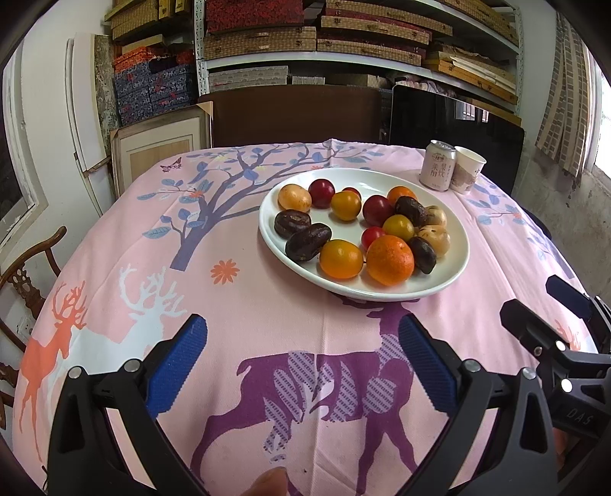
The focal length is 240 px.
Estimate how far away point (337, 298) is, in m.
0.215
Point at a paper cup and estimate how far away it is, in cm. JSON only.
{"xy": [469, 164], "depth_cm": 34.2}
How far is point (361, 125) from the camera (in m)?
1.002
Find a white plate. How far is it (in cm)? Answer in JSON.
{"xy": [370, 183], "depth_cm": 35.3}
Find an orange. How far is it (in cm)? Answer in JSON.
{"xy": [389, 264], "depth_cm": 19.3}
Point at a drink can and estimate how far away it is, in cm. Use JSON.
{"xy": [440, 157], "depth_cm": 35.3}
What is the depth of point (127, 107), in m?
0.896
